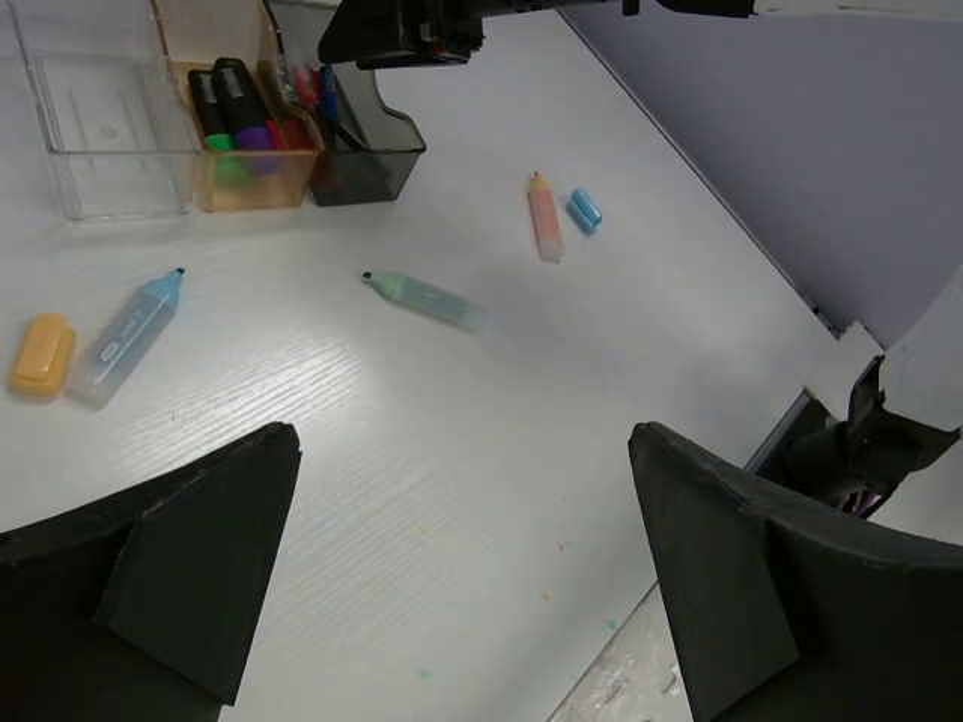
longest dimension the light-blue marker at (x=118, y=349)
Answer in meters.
0.103 m
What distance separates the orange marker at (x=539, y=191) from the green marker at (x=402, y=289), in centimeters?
20.8 cm
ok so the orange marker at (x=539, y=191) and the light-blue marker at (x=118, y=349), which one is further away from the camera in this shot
the orange marker
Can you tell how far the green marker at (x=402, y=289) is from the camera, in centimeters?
45.4 cm
